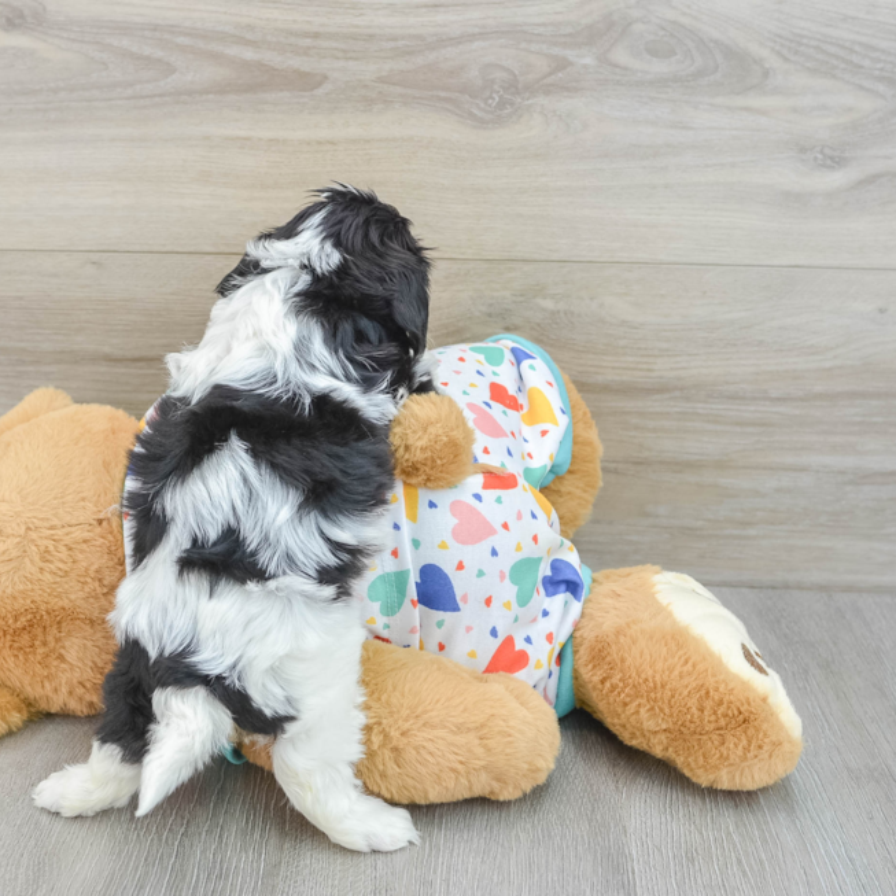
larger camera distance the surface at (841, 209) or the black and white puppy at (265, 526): the surface at (841, 209)
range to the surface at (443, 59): 67.0 cm
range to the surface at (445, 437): 56.5 cm
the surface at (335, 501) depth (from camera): 53.4 cm
